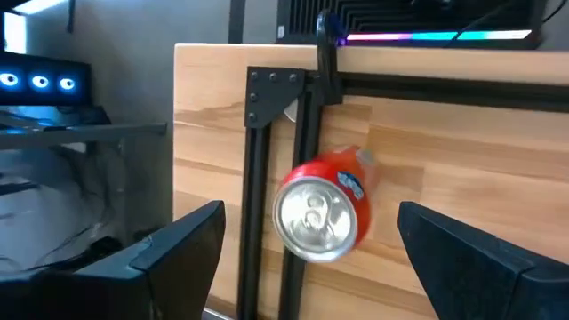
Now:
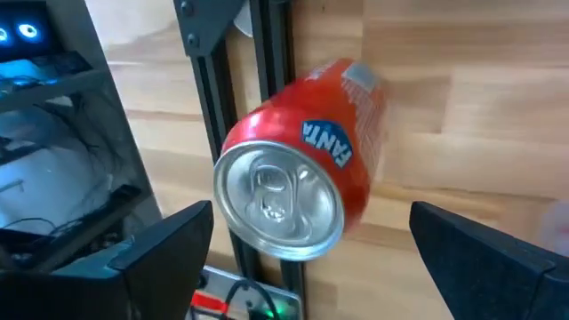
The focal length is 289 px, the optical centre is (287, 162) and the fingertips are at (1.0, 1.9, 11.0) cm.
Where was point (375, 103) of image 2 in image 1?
[374, 175]
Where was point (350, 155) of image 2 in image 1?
[362, 194]
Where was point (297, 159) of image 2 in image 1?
[333, 191]
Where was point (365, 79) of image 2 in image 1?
[369, 159]
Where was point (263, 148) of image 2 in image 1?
[314, 182]
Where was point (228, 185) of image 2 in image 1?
[283, 204]
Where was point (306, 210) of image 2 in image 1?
[333, 223]
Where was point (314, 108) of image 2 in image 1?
[343, 166]
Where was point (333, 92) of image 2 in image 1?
[352, 161]
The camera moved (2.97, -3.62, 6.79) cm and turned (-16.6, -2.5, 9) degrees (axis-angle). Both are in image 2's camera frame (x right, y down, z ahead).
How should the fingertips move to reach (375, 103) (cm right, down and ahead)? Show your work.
Match in image 1: (374, 175)
Lens distortion: small
Corrected for the turn = (374, 175) rotated by (16.6, 2.5, -9) degrees = (386, 74)
Parallax in y = 74 - 103 = -29 px
Pixels from centre = 74 - 162 = -88 px
Depth = (focal length · move down - pixels from centre · move ahead) / parallax = (289 · (-3.62) - (-88) · 6.79) / (-29) = (-1046.18 - (-597.52)) / (-29) = -448.66 / (-29) = 15.5 cm
Right of the camera = (x - centre x) · depth / focal length = (375 - 287) · 15.5 / 289 = 4.7 cm
Down from the camera = (y - centre y) · depth / focal length = (103 - 162) · 15.5 / 289 = -3.2 cm
Offset = (right, down, depth) - fingertips = (4.7, -3.2, 15.5) - (1.0, 1.9, 11.0) = (3.7, -5.1, 4.5) cm
Would closing now pinch that exact spot? no
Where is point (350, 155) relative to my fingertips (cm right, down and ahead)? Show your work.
Match in image 1: (362, 194)
Lens distortion: small
Corrected for the turn = (362, 194) rotated by (16.6, 2.5, -9) degrees = (374, 96)
Parallax in y = 96 - 155 = -59 px
Pixels from centre = 96 - 162 = -66 px
Depth = (focal length · move down - pixels from centre · move ahead) / parallax = (289 · (-3.62) - (-66) · 6.79) / (-59) = (-1046.18 - (-448.14)) / (-59) = -598.04 / (-59) = 10.1 cm
Right of the camera = (x - centre x) · depth / focal length = (350 - 287) · 10.1 / 289 = 2.2 cm
Down from the camera = (y - centre y) · depth / focal length = (155 - 162) · 10.1 / 289 = -0.2 cm
Offset = (right, down, depth) - fingertips = (2.2, -0.2, 10.1) - (1.0, 1.9, 11.0) = (1.2, -2.1, -0.9) cm
Would closing now pinch that exact spot? no
